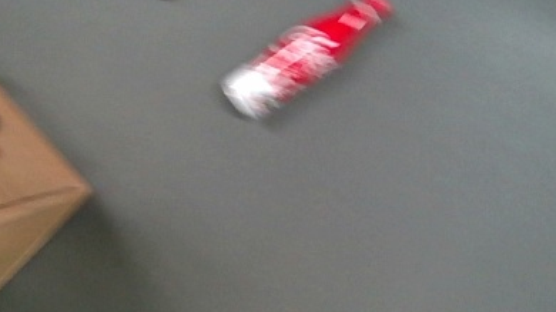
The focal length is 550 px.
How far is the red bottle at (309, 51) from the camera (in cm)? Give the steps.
Actual size ≈ 6.4 cm
Opposite edges: (292, 29), (325, 73)
Size in the image = √((325 − 292)² + (73 − 29)²) = 55 px
Depth = focal length × actual size ÷ size in the image = 550 × 6.4 ÷ 55 = 64.0 cm
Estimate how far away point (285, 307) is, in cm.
68.8
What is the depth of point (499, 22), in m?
0.578
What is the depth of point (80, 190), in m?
0.697
